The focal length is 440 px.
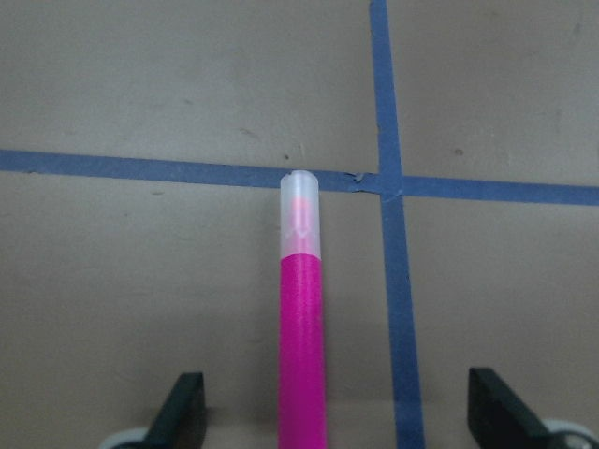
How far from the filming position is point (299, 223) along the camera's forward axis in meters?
0.167

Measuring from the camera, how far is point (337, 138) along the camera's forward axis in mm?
198

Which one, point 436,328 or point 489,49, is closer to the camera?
point 436,328

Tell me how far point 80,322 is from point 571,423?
0.591ft

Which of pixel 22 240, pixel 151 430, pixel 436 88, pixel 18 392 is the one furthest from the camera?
pixel 436 88

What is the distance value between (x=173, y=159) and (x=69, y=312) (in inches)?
2.87

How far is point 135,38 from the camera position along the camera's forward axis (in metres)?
0.213

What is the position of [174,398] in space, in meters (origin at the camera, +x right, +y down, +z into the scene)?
(-0.037, 0.051, 0.127)

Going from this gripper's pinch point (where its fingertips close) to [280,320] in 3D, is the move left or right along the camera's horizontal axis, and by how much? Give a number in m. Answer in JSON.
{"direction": "left", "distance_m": 0.019}

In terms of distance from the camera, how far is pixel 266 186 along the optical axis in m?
0.185

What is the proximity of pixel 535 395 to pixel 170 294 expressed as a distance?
0.140 meters

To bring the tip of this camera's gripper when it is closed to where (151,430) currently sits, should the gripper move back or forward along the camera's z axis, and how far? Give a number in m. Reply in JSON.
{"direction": "back", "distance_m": 0.048}

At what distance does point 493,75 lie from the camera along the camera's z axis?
0.222m

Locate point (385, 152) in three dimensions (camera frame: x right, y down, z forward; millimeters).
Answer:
(38, -32, 197)

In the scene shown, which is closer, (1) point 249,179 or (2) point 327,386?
(2) point 327,386

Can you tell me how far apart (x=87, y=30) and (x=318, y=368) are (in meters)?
0.193

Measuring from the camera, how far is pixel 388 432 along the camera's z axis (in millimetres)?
150

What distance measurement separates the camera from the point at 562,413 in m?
0.156

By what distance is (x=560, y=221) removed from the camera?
19.0 centimetres

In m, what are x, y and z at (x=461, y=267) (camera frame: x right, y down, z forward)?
(0.065, 0.018, 0.177)

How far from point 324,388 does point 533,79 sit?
0.616 ft

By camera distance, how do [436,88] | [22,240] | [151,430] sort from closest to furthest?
1. [151,430]
2. [22,240]
3. [436,88]

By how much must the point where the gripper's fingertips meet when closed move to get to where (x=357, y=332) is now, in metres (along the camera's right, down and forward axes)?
(0.009, -0.017, 0.003)

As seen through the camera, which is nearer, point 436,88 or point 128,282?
point 128,282

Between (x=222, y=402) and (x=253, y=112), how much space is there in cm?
12.4

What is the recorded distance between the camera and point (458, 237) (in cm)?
18.3

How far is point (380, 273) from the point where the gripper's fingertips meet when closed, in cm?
4.5
